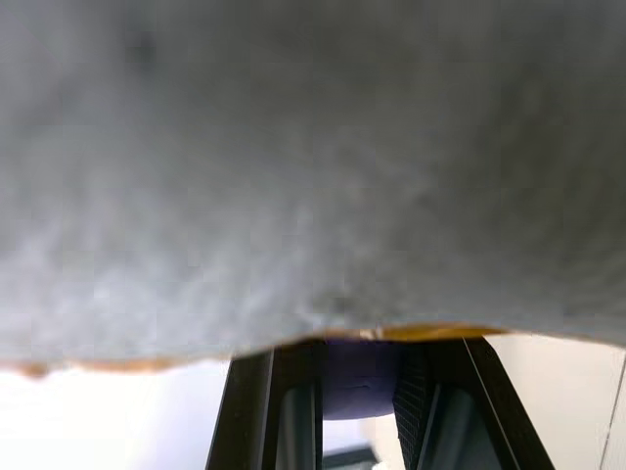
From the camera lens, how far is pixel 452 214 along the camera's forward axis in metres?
0.044

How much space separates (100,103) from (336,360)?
0.055 meters

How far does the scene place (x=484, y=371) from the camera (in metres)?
0.062

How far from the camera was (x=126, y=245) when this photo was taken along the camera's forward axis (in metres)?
0.043

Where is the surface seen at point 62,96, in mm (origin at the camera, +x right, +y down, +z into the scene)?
(-24, -13, 36)

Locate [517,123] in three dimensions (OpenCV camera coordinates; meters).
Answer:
(0.020, -0.011, 0.039)

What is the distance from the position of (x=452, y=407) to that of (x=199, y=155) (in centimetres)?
5.5

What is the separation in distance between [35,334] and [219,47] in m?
0.044

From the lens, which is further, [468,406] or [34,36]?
[468,406]

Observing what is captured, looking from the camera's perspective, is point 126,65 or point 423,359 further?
point 423,359

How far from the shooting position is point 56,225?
41 millimetres

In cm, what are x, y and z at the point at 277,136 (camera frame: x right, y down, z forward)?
(-0.4, -1.0, 3.9)

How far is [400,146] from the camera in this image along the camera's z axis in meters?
0.040

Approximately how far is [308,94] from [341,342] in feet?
0.148

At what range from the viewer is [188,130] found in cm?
3.8

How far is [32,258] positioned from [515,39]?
2.14 inches

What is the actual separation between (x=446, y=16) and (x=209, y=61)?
0.88 inches

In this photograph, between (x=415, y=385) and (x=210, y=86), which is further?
(x=415, y=385)

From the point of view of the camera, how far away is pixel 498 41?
0.036 metres

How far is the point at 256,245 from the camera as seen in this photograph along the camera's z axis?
0.046 metres

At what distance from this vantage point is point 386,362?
0.240 ft
